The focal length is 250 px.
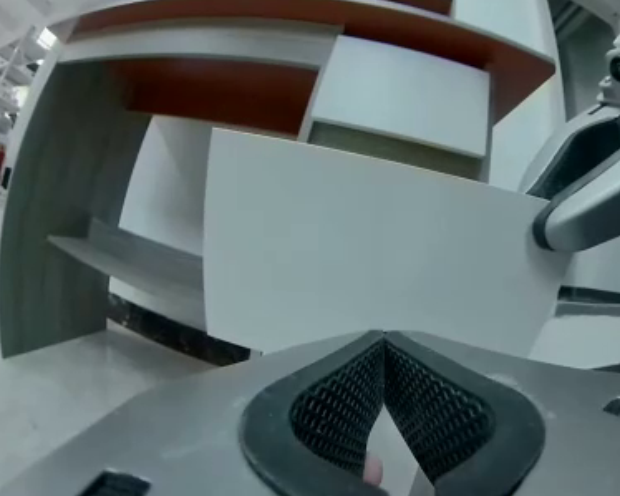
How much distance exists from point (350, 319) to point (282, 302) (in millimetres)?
35

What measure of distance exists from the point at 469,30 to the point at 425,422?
368mm

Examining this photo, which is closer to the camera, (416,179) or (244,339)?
(416,179)

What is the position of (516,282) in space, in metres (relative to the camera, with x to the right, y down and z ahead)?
(0.100, 0.021, 0.098)

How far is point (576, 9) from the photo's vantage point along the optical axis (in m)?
0.691

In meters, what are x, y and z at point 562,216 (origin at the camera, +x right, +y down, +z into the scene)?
(0.106, -0.010, 0.072)

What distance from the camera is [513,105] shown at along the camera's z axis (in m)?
0.277

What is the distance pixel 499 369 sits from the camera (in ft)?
0.203

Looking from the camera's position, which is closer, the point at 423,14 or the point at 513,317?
the point at 513,317

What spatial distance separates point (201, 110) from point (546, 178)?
0.644 meters

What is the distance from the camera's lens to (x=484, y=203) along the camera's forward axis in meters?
0.090

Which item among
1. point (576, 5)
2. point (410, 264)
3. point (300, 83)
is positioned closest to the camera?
point (410, 264)

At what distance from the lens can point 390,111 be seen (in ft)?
0.766

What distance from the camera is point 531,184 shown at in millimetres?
101

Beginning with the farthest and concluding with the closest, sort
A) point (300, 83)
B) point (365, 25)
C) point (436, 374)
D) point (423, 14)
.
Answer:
point (300, 83) > point (365, 25) > point (423, 14) > point (436, 374)

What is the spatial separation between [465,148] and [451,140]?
0.058 feet

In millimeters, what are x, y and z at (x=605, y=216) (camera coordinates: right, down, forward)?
(122, -8, 59)

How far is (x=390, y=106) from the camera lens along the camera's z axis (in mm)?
233

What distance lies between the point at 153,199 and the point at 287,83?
0.620m

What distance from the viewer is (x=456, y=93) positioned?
218 millimetres

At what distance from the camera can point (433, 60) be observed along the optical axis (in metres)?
0.221

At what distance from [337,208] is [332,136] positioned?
0.192 meters

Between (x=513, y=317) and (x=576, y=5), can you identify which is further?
(x=576, y=5)
